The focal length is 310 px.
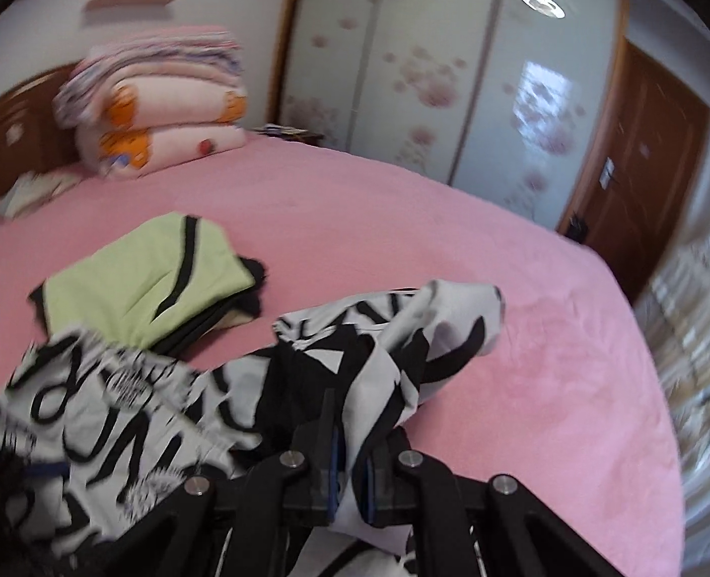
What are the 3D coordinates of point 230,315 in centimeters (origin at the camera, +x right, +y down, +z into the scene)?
(-15.1, 3.1, 35.1)

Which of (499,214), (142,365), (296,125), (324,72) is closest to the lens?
(142,365)

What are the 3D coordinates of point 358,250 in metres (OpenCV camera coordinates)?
(0.006, -0.071, 0.574)

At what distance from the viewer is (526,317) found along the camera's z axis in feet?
1.619

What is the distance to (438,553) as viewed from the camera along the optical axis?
4.0 cm

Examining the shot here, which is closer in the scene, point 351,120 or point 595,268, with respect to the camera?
point 595,268

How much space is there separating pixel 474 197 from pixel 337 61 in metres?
1.441

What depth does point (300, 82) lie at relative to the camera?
1.864 m

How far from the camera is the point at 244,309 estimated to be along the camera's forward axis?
1.188ft

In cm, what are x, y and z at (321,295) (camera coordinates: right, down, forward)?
(-4.9, 1.0, 44.4)

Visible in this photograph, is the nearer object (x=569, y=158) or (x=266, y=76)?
(x=569, y=158)

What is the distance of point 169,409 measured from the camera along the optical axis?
0.715 ft

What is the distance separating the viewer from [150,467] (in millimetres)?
177

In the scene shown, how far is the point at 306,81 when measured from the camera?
1840mm

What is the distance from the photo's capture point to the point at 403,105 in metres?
1.647

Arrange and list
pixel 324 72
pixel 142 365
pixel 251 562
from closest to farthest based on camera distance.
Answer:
pixel 251 562 < pixel 142 365 < pixel 324 72

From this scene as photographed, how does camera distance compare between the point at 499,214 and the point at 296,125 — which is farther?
the point at 296,125

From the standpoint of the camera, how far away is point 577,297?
1.984 ft

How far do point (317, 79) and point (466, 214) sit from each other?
1648mm

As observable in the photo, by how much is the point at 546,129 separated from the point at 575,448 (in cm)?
170.8

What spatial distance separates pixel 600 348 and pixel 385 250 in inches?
18.78

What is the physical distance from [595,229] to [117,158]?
2.900 m

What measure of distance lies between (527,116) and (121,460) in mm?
1989
